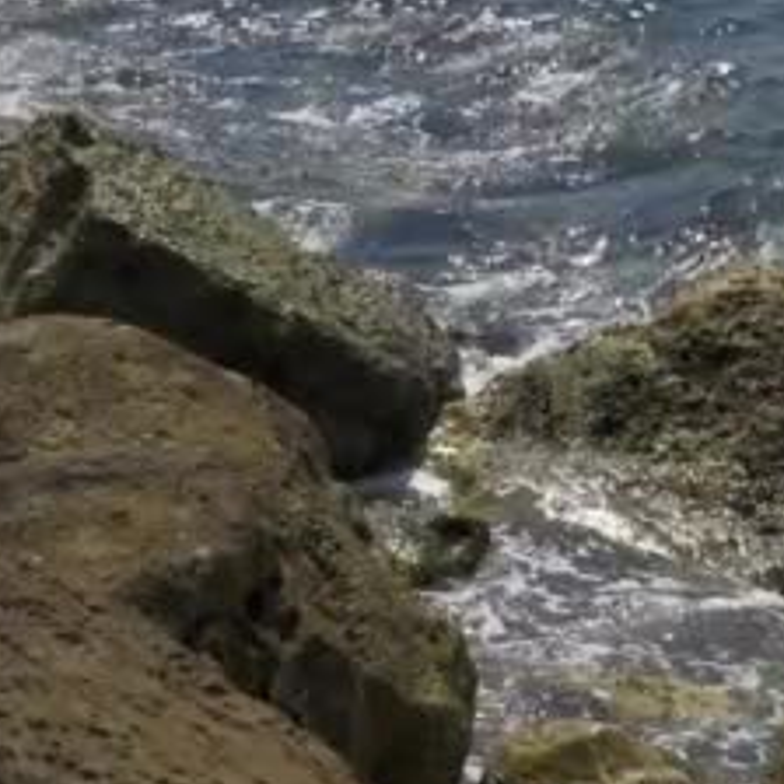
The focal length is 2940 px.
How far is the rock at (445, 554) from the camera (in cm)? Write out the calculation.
Edges: (415, 545), (492, 545)
Physical size ≈ 28.2 cm
Size in the image = 492 − 415 = 77 px
Distance from the camera = focal length × physical size ÷ size in the image = 2940 × 28.2 ÷ 77 = 1076.7 cm
